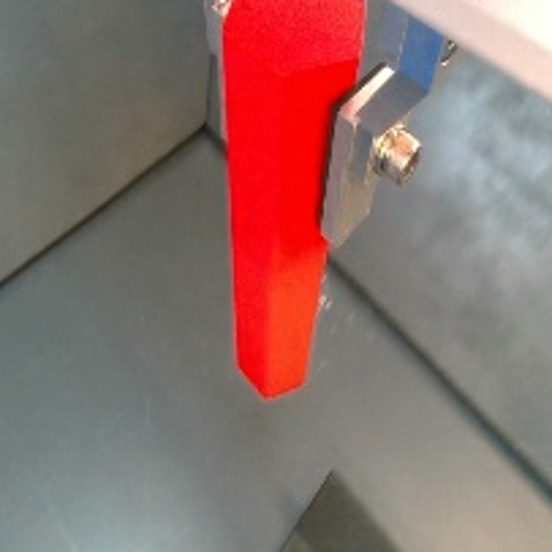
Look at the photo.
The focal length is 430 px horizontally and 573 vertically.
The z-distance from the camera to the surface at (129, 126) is 37.1cm.
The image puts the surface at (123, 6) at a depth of 35.3cm.
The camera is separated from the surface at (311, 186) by 13.7cm.
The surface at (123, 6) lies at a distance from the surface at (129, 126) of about 7.6cm.
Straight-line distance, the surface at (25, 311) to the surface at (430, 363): 31.8cm.
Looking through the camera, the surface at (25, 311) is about 31.7cm away.
